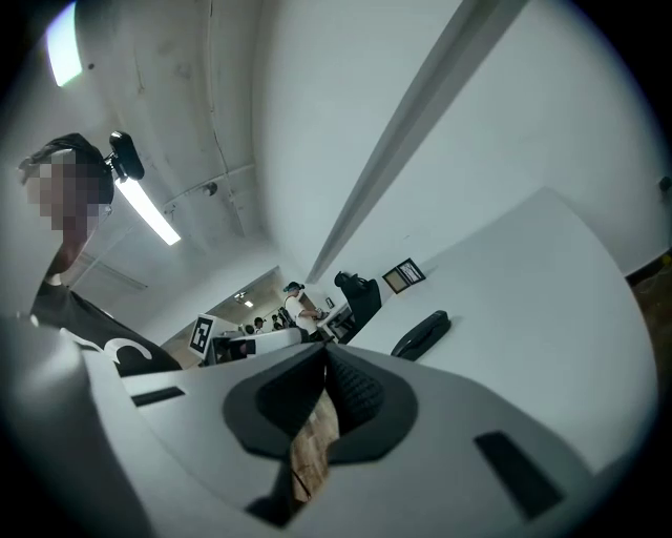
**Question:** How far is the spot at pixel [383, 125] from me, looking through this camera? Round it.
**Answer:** 61 centimetres

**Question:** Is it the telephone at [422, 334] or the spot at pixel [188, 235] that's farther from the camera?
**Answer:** the spot at pixel [188, 235]

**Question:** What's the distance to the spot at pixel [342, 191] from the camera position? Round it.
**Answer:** 108 centimetres

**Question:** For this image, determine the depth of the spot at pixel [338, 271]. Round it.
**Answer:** 208 centimetres

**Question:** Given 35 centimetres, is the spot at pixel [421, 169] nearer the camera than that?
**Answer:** no

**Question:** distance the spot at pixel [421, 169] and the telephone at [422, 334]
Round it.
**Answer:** 85 centimetres

